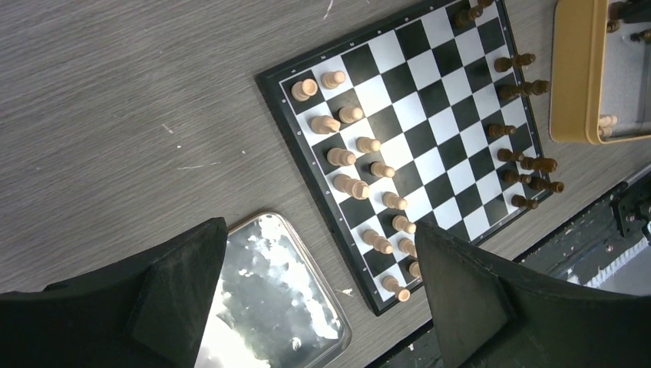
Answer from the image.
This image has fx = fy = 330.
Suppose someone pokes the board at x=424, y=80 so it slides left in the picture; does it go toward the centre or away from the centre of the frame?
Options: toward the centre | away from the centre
toward the centre
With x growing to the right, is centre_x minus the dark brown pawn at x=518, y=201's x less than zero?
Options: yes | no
yes
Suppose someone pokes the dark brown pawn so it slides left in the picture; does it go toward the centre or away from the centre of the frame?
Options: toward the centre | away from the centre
toward the centre
